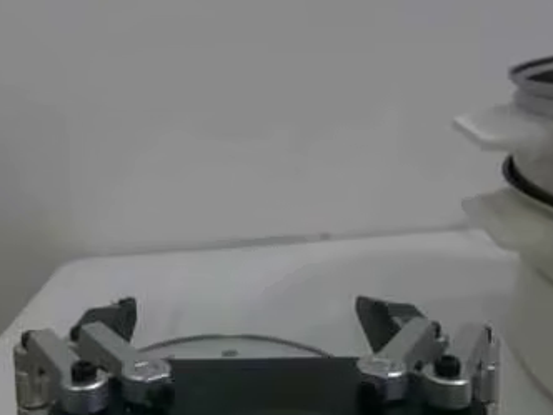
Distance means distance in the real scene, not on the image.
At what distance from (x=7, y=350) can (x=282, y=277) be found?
11.42 inches

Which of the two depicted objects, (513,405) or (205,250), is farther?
(205,250)

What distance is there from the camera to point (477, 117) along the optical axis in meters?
0.38

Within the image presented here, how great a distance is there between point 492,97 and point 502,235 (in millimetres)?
346

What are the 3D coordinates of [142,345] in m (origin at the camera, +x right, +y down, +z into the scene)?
(-0.125, 0.127, 0.502)

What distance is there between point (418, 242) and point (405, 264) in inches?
2.42

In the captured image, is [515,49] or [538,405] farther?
[515,49]

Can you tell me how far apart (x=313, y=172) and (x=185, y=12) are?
24.3cm

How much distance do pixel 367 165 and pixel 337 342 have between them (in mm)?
260

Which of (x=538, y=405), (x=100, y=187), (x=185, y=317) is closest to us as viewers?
(x=538, y=405)

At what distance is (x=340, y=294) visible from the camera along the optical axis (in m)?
0.57

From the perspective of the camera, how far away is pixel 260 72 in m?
0.64

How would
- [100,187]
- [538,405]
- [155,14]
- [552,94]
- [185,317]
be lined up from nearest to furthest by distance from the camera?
1. [552,94]
2. [538,405]
3. [185,317]
4. [155,14]
5. [100,187]

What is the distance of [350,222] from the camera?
70.2 centimetres

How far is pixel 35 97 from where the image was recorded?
0.64 meters

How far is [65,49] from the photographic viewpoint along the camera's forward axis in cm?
62.6

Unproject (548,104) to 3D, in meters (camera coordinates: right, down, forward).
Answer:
(0.157, -0.060, 0.334)

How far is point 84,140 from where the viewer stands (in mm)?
663

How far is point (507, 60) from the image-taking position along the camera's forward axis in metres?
0.64

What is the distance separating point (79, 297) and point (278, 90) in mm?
331

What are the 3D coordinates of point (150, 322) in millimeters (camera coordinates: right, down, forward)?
(-126, 114, 542)

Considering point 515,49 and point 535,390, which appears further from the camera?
point 515,49

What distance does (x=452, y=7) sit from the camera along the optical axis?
2.039 feet
